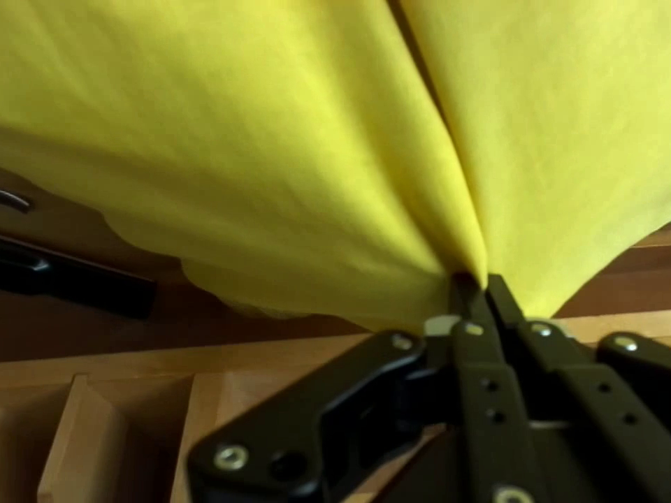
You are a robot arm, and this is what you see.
- the depth at the yellow pillow at (281, 175) (cm)? Tell me briefly.
- I'd say 16.2 cm.
- need distance the surface at (339, 341) to the yellow pillow at (281, 175)
(in cm) Tell me briefly.
- Close to 17.2 cm.
- What's farther from the viewpoint: the surface at (632, 353) or the surface at (546, 463)? Tell me briefly.
- The surface at (632, 353), by depth.
- Which one is closer to the lens, the surface at (339, 341) or the surface at (7, 212), in this image? Tell me briefly.
- That would be the surface at (339, 341).
